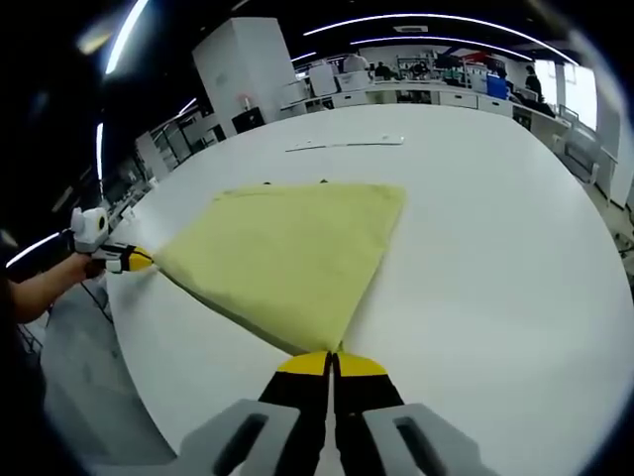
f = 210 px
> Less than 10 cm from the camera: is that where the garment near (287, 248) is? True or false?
false
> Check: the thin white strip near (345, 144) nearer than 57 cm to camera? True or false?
true
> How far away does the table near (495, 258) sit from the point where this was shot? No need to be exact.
about 15 cm
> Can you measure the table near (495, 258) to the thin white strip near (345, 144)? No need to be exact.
about 39 cm
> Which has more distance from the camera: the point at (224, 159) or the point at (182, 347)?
the point at (224, 159)
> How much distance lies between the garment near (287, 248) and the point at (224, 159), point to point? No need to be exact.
about 74 cm
